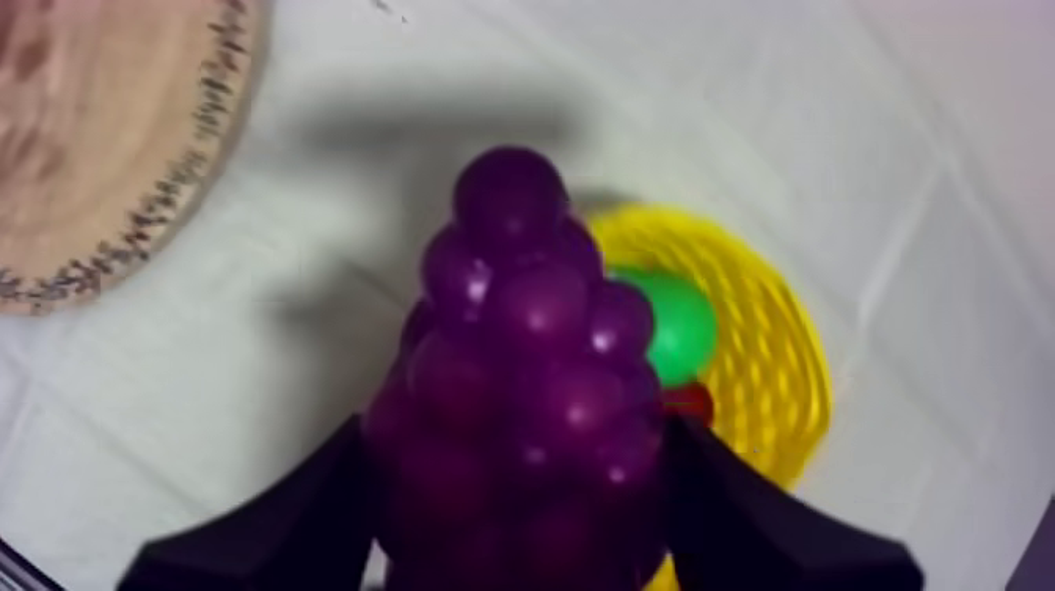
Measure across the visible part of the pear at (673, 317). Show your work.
Actual size ~ 6.0 cm
Opposite edges: (653, 271), (698, 375)
Apparent size = sqrt((698 - 653)**2 + (375 - 271)**2) = 113 px
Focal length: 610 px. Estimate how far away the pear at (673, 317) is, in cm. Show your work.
Depth = focal length * actual size / apparent size = 610 * 6.0 / 113 = 32.4 cm
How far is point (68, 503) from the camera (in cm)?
28.0
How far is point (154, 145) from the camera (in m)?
0.28
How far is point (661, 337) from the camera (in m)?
0.30
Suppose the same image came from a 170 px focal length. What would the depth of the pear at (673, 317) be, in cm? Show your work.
Depth = focal length * actual size / apparent size = 170 * 6.0 / 113 = 9.0 cm
